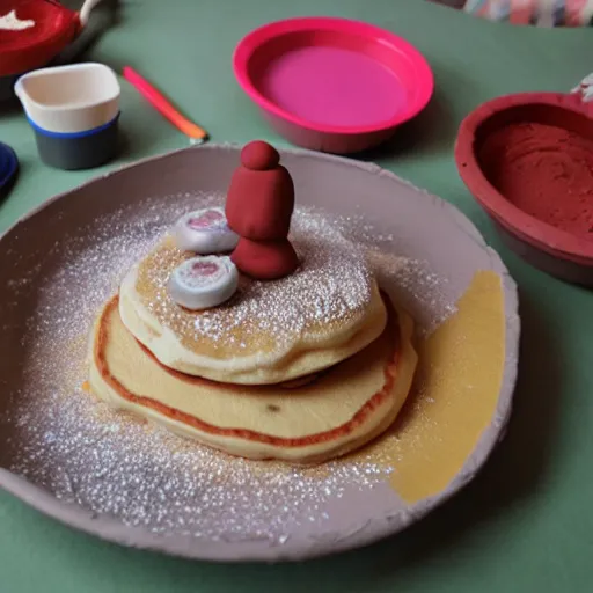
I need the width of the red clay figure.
Around 26mm

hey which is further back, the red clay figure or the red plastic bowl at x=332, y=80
The red plastic bowl

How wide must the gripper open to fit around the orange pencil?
Around 8mm

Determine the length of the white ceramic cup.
Around 53mm

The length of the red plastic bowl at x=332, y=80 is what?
Around 113mm

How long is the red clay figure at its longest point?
Around 56mm

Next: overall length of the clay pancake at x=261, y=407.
Around 125mm

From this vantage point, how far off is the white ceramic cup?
Around 572mm

